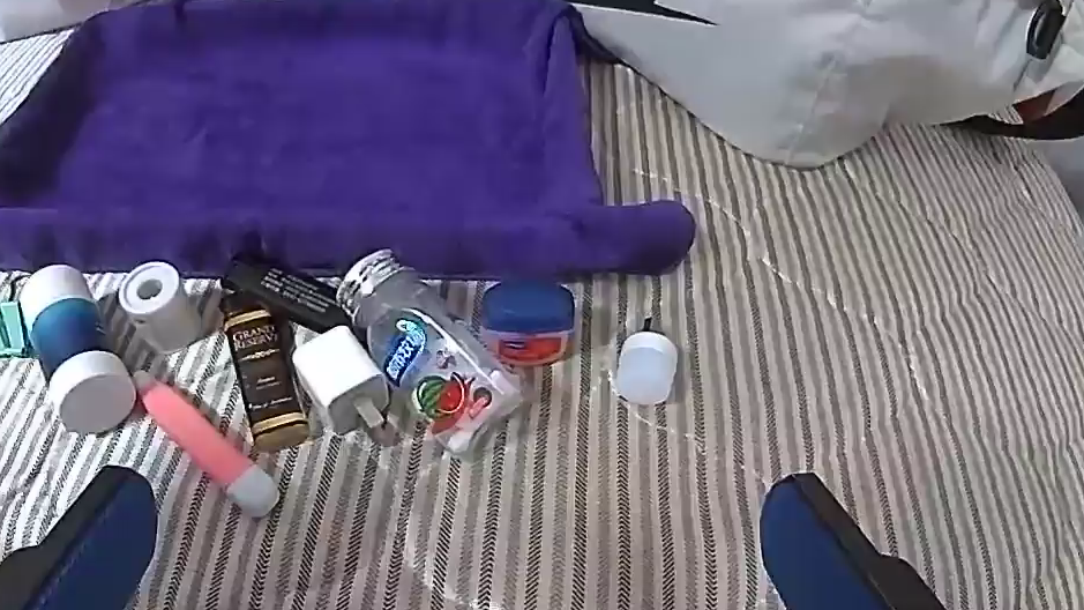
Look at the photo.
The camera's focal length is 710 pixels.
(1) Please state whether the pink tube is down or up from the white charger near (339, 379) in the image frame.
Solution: down
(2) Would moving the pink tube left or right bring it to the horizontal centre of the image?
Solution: right
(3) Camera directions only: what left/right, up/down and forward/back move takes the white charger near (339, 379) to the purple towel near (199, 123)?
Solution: left: 111 mm, then up: 128 mm, then forward: 139 mm
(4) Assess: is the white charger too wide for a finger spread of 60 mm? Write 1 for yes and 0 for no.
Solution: 0
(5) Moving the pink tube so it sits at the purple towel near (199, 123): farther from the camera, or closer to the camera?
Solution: farther
